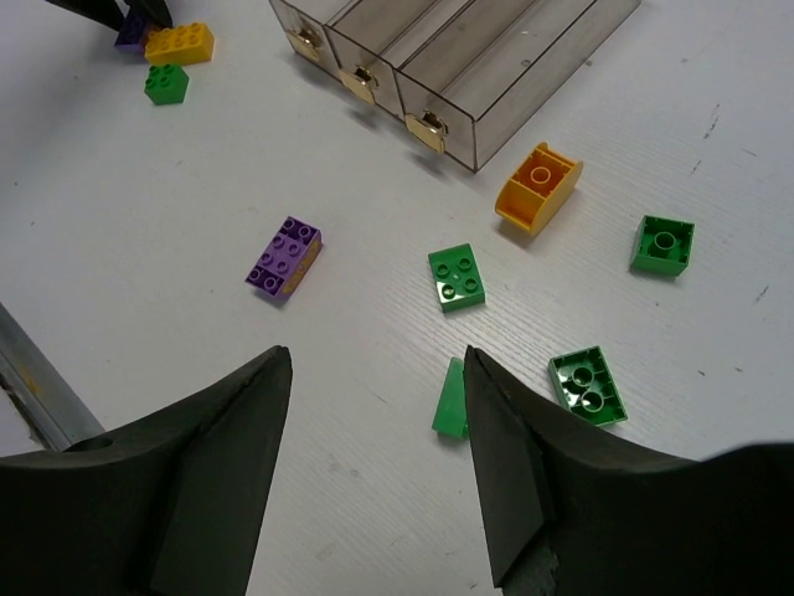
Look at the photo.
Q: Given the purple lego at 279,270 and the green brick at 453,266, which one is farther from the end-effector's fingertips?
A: the purple lego
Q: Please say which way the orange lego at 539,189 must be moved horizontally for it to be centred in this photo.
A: left
